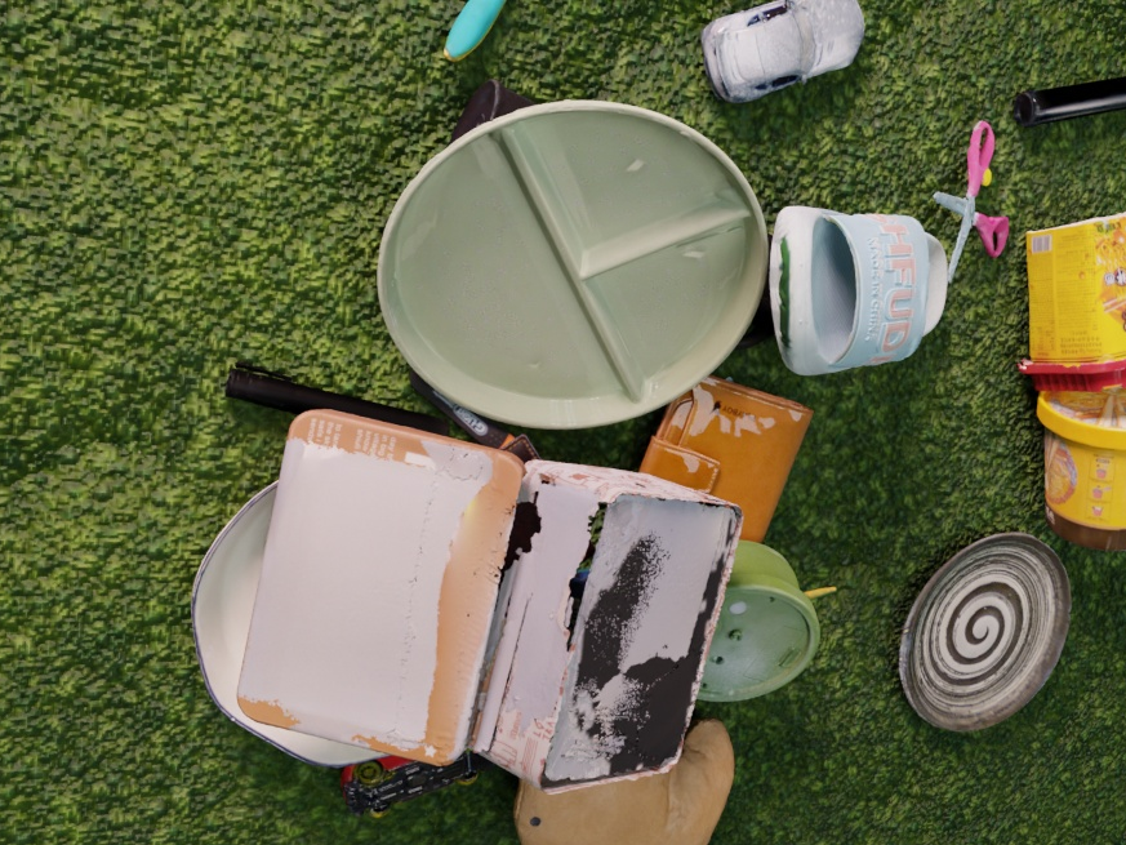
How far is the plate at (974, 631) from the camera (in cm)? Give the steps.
Edge pixels: (984, 537), (984, 728)
Real size across the line of sight: about 16.1 cm
Apparent size = 728 - 537 = 191 px
Focal length: about 1180 px
Distance = focal length * real size / apparent size = 1180 * 16.1 / 191 = 99.5 cm
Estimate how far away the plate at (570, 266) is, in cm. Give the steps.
Edge pixels: (376, 268), (766, 268)
Real size across the line of sight: about 23.1 cm
Apparent size = 766 - 376 = 390 px
Distance = focal length * real size / apparent size = 1180 * 23.1 / 390 = 69.9 cm
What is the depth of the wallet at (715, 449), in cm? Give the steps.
Edge pixels: (796, 402), (742, 539)
Real size across the line of sight: about 10.2 cm
Apparent size = sqrt((796 - 742)^2 + (539 - 402)^2) = 147 px
Distance = focal length * real size / apparent size = 1180 * 10.2 / 147 = 81.9 cm
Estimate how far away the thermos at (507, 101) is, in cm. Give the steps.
Edge pixels: (467, 101), (770, 323)
Real size across the line of sight: about 23.6 cm
Apparent size = sqrt((770 - 467)^2 + (323 - 101)^2) = 376 px
Distance = focal length * real size / apparent size = 1180 * 23.6 / 376 = 74.1 cm
